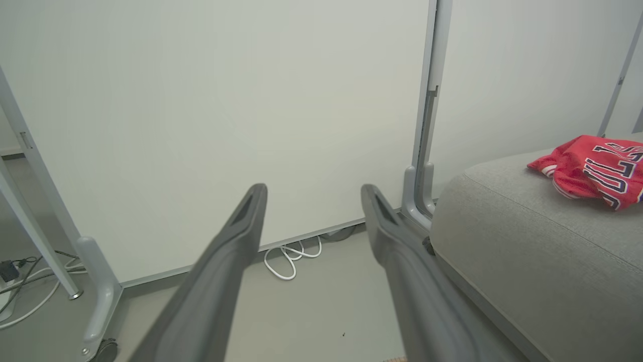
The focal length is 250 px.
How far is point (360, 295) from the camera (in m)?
0.68
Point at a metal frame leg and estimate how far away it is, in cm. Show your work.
Pixel: (101, 274)
Opposite edges: (96, 243), (100, 343)
Size in pixels = √((100 − 96)² + (343 − 243)²) = 100 px
Actual size ≈ 23.2 cm
Depth = focal length × actual size ÷ size in pixels = 250 × 23.2 ÷ 100 = 58.0 cm
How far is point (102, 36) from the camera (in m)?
0.46
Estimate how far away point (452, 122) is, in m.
0.84
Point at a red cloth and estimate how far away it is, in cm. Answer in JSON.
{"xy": [593, 166], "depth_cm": 38.0}
